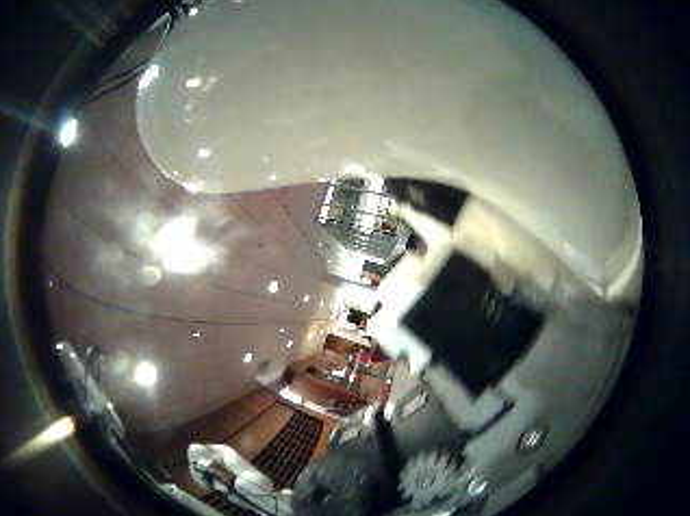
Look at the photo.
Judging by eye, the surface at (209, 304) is 6 feet from the camera.
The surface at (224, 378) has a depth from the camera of 7 feet.
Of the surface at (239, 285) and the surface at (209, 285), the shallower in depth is the surface at (209, 285).
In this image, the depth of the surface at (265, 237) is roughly 9 feet.
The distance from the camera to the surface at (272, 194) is 8 feet.
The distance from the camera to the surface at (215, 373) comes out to 7 feet.
